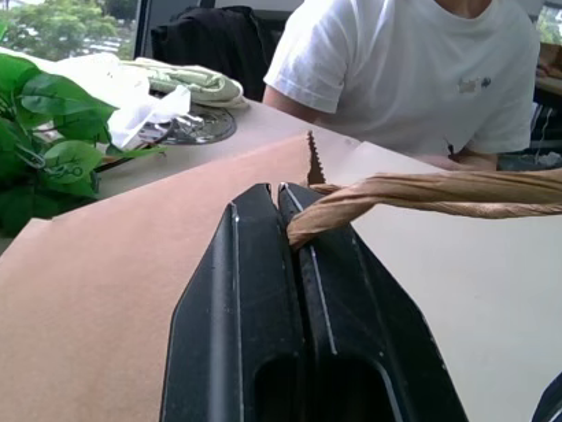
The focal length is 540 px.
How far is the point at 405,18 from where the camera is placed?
0.853 metres

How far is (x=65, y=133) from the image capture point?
428 mm

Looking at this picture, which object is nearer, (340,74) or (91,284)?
(91,284)

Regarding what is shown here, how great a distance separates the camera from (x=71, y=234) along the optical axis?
201 millimetres

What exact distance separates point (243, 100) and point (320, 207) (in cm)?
75.3

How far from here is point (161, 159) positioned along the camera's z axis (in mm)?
551

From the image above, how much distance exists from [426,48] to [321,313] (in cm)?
87.4

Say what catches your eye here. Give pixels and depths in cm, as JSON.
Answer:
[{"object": "person", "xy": [410, 50], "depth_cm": 86.2}]

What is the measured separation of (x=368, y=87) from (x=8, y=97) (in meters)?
0.610

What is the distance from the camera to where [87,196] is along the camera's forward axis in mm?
425

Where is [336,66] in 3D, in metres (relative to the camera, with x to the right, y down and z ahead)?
(0.088, -0.233, 0.865)

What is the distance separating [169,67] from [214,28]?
311 millimetres

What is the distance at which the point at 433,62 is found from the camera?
872 mm

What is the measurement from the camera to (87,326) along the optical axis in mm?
151

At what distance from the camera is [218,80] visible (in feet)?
2.385

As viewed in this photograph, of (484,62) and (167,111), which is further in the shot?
(484,62)

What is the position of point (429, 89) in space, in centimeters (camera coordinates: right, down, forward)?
(23.9, -19.7, 88.5)

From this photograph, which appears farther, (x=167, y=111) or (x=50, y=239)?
(x=167, y=111)
